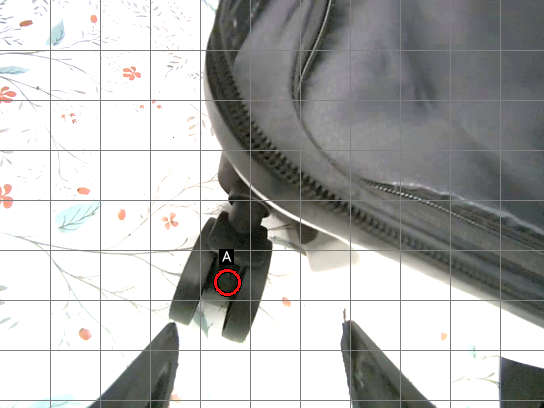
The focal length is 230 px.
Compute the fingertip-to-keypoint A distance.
40 mm
